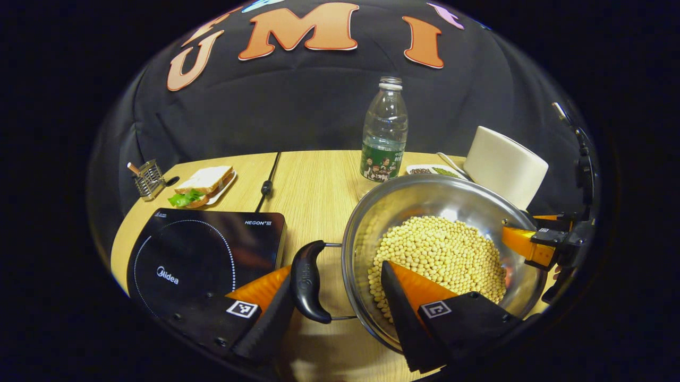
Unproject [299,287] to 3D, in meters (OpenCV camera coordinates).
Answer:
(-0.028, 0.075, 0.101)

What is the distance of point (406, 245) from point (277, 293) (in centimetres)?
16.7

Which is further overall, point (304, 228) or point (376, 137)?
point (304, 228)

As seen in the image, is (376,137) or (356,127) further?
(356,127)

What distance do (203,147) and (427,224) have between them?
774 mm

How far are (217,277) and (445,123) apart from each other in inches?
30.85

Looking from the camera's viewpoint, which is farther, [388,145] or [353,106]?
[353,106]

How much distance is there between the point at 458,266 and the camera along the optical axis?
163 mm

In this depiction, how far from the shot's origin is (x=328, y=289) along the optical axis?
6.45 inches

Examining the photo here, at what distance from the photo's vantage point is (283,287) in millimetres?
99

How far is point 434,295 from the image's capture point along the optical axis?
7.9 cm

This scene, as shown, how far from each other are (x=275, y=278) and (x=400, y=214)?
183 millimetres

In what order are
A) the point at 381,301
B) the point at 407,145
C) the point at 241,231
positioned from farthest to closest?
the point at 407,145
the point at 241,231
the point at 381,301

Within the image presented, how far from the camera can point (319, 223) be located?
252 mm

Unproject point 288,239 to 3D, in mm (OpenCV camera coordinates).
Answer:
(-72, 72, 222)

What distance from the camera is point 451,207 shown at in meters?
0.230

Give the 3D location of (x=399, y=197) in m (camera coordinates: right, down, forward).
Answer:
(0.078, 0.005, 0.214)

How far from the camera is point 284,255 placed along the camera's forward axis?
0.646 ft

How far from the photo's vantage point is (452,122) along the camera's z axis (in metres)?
0.519

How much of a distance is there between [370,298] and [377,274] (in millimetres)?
34

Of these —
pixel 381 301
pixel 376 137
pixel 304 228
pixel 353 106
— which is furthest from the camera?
pixel 353 106

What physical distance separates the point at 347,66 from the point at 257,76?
282 millimetres

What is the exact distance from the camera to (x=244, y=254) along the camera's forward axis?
0.459 ft
